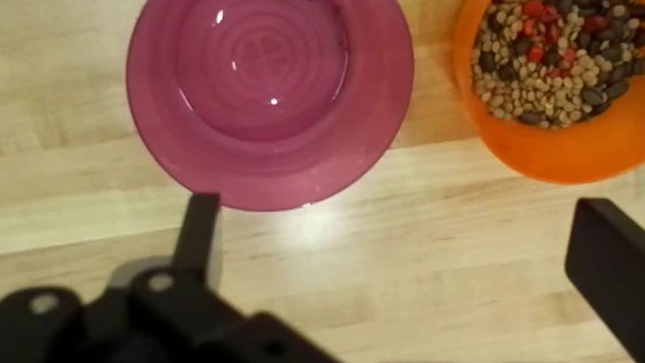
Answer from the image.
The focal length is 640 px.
Of the pink bowl at pixel 266,55 and pixel 312,308, the one farther from the camera is pixel 312,308.
The depth of pixel 379,303 is 37.3cm.
The z-distance from the camera to pixel 521,258 is 37.7cm.
The Euclidean distance from the pink bowl at pixel 266,55 to pixel 618,83 measures 17.8cm.
In this photo, of pixel 556,329 and pixel 618,83, the one closer to the camera is pixel 618,83.
Measured point to point, pixel 312,308 and pixel 556,329 are 15.2cm apart.
